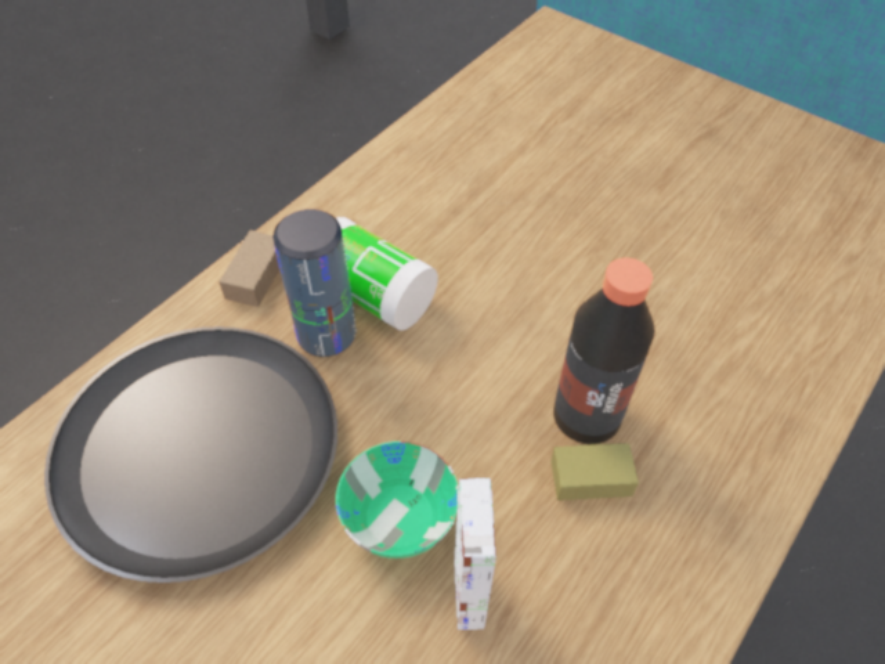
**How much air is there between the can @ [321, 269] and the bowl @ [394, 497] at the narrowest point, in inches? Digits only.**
5

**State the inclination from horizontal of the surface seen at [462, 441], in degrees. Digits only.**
0

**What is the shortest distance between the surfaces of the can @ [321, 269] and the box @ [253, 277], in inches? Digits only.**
2

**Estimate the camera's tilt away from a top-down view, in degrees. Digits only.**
37

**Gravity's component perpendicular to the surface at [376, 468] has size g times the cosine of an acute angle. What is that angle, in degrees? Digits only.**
59

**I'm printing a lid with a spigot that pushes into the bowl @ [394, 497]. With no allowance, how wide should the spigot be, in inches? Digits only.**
3

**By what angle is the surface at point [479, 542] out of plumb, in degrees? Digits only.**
90

